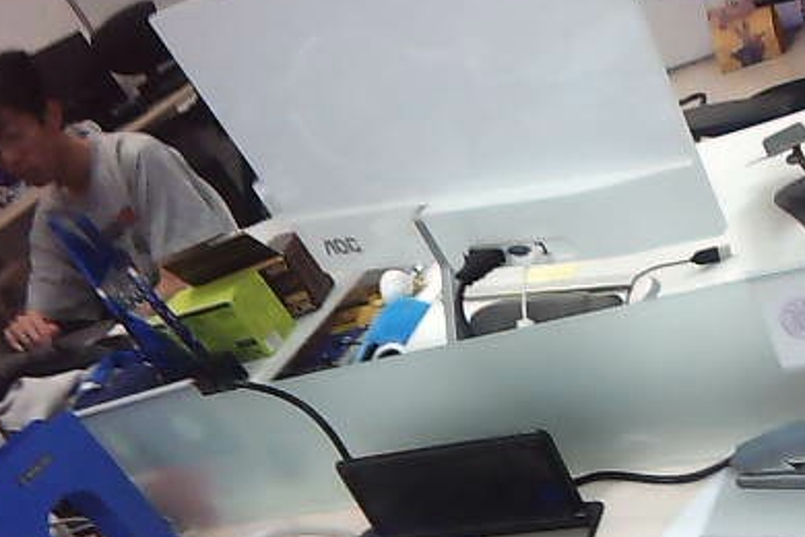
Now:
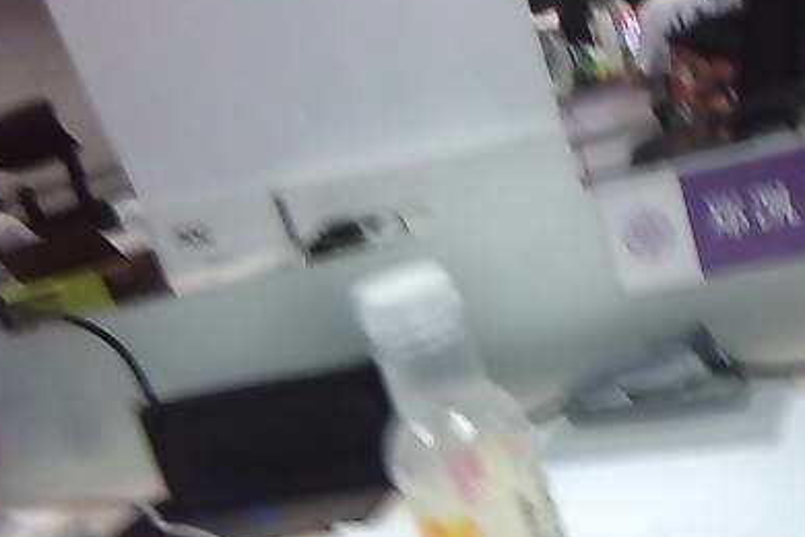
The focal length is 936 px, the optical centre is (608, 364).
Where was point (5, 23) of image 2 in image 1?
out of view
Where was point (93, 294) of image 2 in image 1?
[259, 296]
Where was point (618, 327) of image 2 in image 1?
[777, 391]
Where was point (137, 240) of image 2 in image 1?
[285, 232]
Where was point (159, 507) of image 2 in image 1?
out of view
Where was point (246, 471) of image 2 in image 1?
[439, 516]
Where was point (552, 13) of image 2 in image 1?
out of view
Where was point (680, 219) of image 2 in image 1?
out of view
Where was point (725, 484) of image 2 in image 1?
out of view
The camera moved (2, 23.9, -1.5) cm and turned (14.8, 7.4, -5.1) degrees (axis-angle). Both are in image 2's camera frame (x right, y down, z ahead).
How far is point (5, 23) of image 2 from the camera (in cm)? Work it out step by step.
Same point in image 1: out of view, so can't triangulate
Depth by eye ≈ 447.2 cm
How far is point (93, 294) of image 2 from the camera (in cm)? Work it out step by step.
Same point in image 1: (259, 296)
Lens distortion: small
Corrected for the turn = (259, 296) rotated by (-14.8, -7.4, 5.1) degrees = (105, 504)
Parallax in y = 504 - 294 = 210 px
Pixels from centre = 504 - 364 = 140 px
Depth = (focal length * move down - pixels from centre * move ahead) / parallax = (936 * 23.9 - 140 * (-1.5)) / 210 = (22370.4 - (-210)) / 210 = 22580.4 / 210 = 107.5 cm
